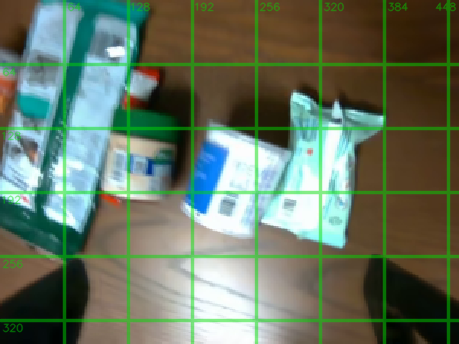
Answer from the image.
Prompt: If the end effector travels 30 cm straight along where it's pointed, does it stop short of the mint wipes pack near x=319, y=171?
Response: no

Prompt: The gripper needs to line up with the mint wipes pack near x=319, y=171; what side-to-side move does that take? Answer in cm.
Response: right: 8.7 cm

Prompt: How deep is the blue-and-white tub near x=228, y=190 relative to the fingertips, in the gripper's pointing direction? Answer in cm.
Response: 15.1 cm

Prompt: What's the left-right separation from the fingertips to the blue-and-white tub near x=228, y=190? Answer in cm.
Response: right: 0.6 cm

